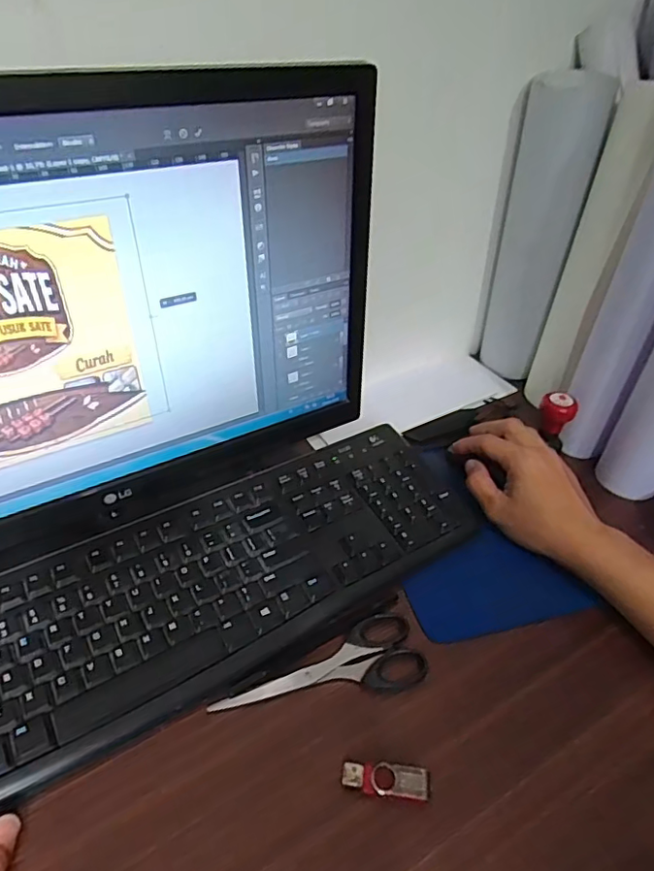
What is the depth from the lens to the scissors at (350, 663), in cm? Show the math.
Opposite edges: (209, 713), (405, 618)
Physical span across the view ≈ 15.4 cm
Span in the image = √((405 - 209)² + (713 - 618)²) = 218 px
Focal length ≈ 550 px
Depth = focal length · physical span / span in the image = 550 · 15.4 / 218 = 38.9 cm
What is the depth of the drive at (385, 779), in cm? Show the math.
Opposite edges: (341, 775), (430, 785)
Physical span across the view ≈ 5.5 cm
Span in the image = √((430 - 341)² + (785 - 775)²) = 90 px
Depth = focal length · physical span / span in the image = 550 · 5.5 / 90 = 33.6 cm
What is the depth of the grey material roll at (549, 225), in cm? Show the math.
Opposite edges: (578, 69), (482, 363)
Physical span across the view ≈ 33.4 cm
Span in the image = √((578 - 482)² + (363 - 69)²) = 309 px
Depth = focal length · physical span / span in the image = 550 · 33.4 / 309 = 59.4 cm
